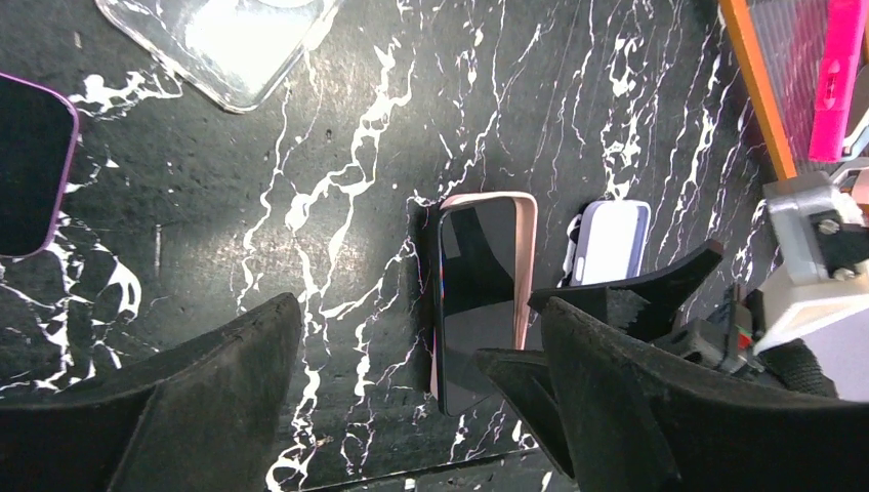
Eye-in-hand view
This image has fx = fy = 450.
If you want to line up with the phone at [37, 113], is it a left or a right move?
Hmm, left.

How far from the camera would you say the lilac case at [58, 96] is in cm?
The lilac case at [58, 96] sits about 17.3 centimetres away.

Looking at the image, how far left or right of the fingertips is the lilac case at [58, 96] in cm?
I'd say 14.3 centimetres to the left.

